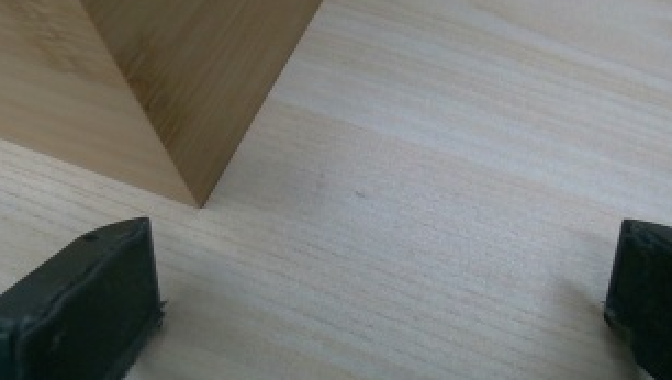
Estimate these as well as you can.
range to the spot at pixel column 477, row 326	0.096 m
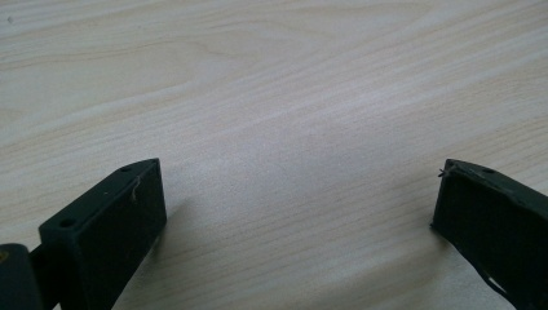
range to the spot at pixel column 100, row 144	0.117 m
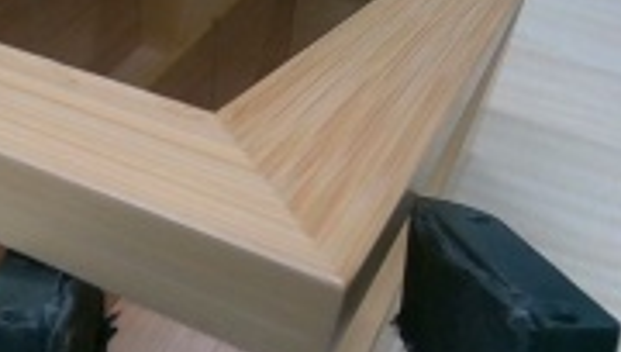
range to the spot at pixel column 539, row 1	0.423 m
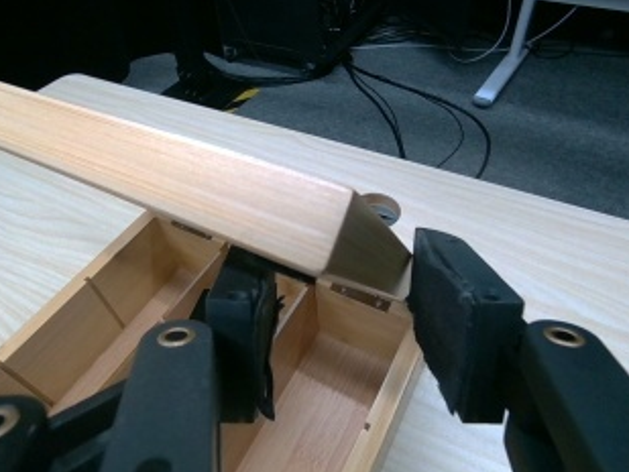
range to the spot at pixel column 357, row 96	1.675 m
